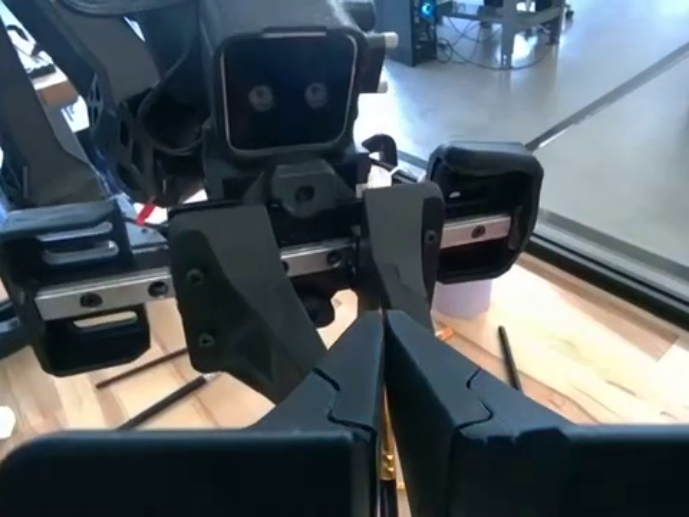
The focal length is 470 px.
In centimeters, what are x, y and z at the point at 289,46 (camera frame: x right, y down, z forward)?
(-1.7, -6.4, 13.9)

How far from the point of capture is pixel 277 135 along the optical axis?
0.158 m

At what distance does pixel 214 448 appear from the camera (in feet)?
0.113

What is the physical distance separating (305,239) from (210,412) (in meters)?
0.294

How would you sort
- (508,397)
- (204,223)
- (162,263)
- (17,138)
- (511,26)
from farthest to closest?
(511,26), (17,138), (162,263), (204,223), (508,397)

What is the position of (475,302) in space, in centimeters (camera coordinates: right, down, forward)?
(12.2, 4.0, 43.3)

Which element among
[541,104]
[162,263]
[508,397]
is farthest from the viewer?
[541,104]

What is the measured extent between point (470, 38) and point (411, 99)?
0.863 m

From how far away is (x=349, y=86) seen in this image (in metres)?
0.155

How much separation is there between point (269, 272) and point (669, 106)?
2.999 metres

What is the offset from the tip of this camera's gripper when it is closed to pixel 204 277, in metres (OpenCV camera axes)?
(-0.052, -0.012, 0.028)

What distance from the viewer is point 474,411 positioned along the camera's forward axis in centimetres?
6.1

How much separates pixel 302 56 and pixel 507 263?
120 millimetres

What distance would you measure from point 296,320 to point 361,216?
4.5 cm

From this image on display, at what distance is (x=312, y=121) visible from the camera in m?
0.159

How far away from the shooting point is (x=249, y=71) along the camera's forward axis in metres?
0.140

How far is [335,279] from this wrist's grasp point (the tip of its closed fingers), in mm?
71

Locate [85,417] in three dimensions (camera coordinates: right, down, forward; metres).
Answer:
(-0.232, 0.142, 0.418)

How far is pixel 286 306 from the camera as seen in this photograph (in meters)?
0.127

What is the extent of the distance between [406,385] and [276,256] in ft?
0.217

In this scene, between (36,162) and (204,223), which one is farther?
(36,162)

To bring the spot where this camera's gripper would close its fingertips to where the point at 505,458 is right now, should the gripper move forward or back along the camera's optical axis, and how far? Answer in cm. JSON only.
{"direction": "back", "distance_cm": 6.5}

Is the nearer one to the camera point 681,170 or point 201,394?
point 201,394

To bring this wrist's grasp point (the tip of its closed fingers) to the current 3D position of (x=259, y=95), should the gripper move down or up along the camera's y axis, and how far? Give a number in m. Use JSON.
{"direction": "up", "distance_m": 0.069}

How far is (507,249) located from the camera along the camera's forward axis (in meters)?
0.198

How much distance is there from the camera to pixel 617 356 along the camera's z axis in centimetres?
39.1
